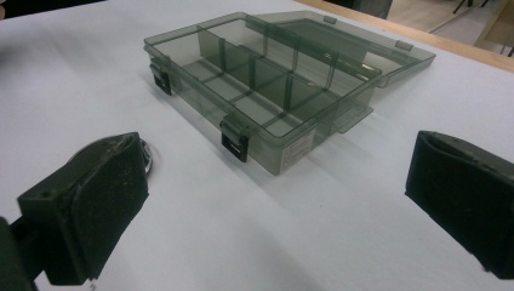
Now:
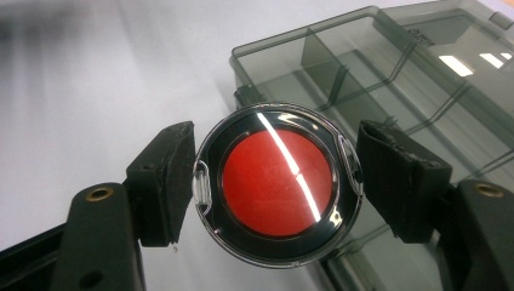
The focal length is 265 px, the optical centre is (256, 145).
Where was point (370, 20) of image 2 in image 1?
[242, 22]
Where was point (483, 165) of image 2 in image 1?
[326, 85]
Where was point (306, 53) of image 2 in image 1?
[202, 46]
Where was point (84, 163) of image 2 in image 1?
[31, 132]
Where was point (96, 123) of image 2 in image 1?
[40, 109]
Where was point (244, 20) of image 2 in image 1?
hidden
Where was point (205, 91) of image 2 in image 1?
[131, 80]
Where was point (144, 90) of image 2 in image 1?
[81, 86]
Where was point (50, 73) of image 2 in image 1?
out of view
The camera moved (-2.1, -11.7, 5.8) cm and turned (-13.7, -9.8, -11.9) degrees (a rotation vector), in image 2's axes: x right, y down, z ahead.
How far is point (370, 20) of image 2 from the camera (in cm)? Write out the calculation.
Same point in image 1: (242, 22)
Lens distortion: small
Corrected for the turn = (242, 22) rotated by (13.7, 9.8, 11.9) degrees = (327, -64)
Shift in y = -64 - 20 = -84 px
Pixels from centre = -64 - 145 = -209 px
Depth = (focal length * move down - pixels from centre * move ahead) / shift = (265 * (-11.7) - (-209) * 5.8) / (-84) = (-3100.5 - (-1212.2)) / (-84) = -1888.3 / (-84) = 22.5 cm
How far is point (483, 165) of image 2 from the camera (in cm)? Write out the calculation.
Same point in image 1: (326, 85)
Lens distortion: small
Corrected for the turn = (326, 85) rotated by (13.7, 9.8, 11.9) degrees = (406, 31)
Shift in y = 31 - 165 = -134 px
Pixels from centre = 31 - 145 = -114 px
Depth = (focal length * move down - pixels from centre * move ahead) / shift = (265 * (-11.7) - (-114) * 5.8) / (-134) = (-3100.5 - (-661.2)) / (-134) = -2439.3 / (-134) = 18.2 cm
